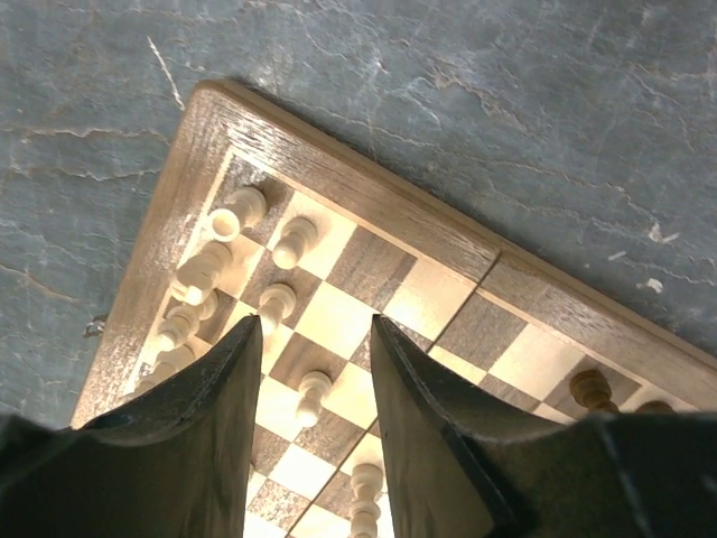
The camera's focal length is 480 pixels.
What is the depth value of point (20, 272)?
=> I'd estimate 10.2 inches.
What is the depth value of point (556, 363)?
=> I'd estimate 8.8 inches.
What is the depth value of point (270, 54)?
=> I'd estimate 8.2 inches.
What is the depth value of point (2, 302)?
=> I'd estimate 10.6 inches.
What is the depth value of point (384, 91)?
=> I'd estimate 8.3 inches.
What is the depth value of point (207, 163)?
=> I'd estimate 8.0 inches.
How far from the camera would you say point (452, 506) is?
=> About 2.4 inches from the camera.
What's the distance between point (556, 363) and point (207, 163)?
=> Close to 7.0 inches.
